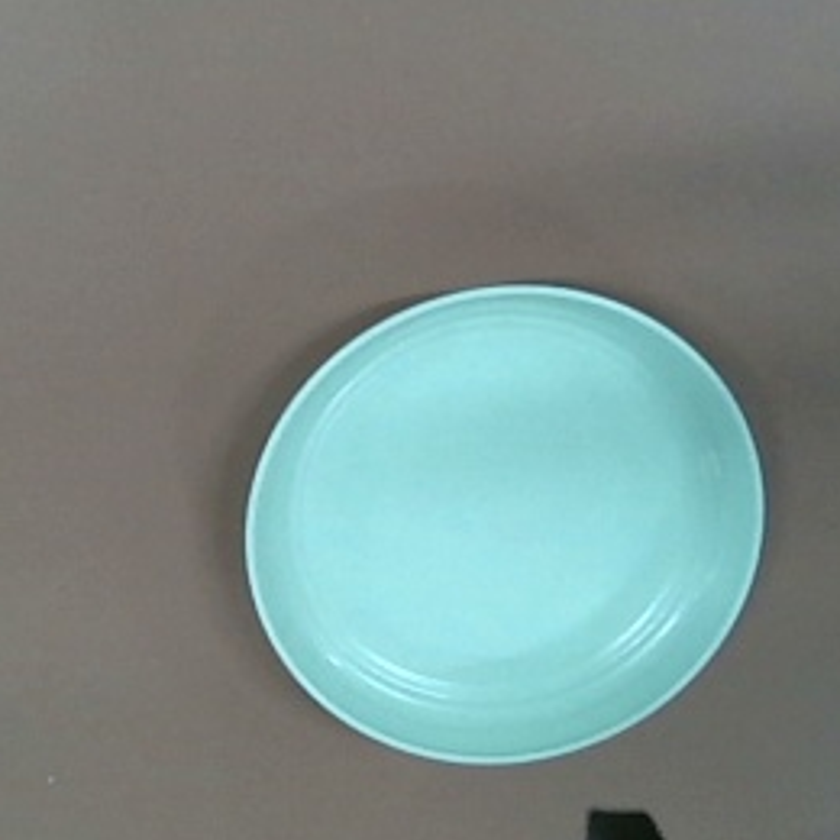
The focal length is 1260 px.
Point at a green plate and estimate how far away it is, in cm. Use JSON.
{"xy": [512, 492], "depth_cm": 49.3}
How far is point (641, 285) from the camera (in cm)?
47.4
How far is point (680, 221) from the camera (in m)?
0.467
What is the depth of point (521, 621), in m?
0.509
